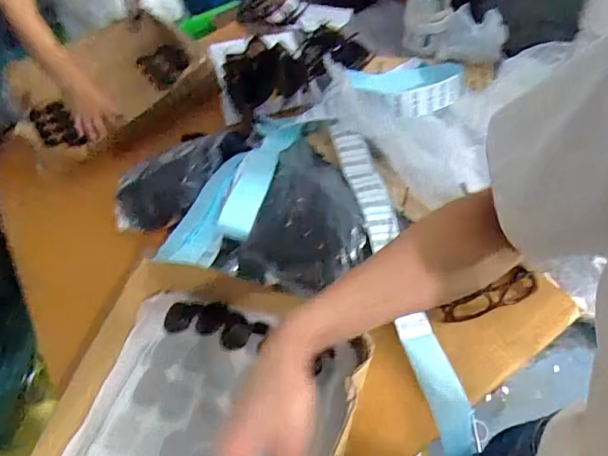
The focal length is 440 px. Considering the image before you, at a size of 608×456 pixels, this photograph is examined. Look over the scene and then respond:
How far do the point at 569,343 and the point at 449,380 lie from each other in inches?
7.79

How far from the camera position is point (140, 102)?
0.97 meters

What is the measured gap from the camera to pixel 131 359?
58.3 cm

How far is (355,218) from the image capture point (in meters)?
0.63

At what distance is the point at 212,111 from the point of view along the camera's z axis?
0.82 meters

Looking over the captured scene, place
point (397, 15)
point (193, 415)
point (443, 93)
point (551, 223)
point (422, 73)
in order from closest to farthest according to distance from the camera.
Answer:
point (551, 223) < point (193, 415) < point (443, 93) < point (422, 73) < point (397, 15)

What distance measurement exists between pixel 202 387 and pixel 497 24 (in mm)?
853

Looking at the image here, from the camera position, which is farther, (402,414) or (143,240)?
(143,240)

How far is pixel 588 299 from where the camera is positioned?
24.00 inches

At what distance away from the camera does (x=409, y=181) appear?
67.3 cm

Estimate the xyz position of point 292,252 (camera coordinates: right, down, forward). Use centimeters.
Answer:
(-1.7, 3.6, 64.7)

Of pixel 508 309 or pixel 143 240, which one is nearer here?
pixel 508 309

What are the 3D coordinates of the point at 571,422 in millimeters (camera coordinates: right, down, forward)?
(252, 183, 414)

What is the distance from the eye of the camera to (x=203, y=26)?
1.08m

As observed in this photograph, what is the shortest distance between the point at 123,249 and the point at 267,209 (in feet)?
0.80

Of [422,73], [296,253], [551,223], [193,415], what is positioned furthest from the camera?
[422,73]

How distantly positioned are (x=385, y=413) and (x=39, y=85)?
0.93 meters

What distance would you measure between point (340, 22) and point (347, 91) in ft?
1.44

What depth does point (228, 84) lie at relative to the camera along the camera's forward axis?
0.90 metres

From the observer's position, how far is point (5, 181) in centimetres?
81.4

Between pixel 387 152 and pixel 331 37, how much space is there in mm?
395

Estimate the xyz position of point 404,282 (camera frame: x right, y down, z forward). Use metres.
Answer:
(0.085, 0.046, 0.375)

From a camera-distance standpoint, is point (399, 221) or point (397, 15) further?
point (397, 15)
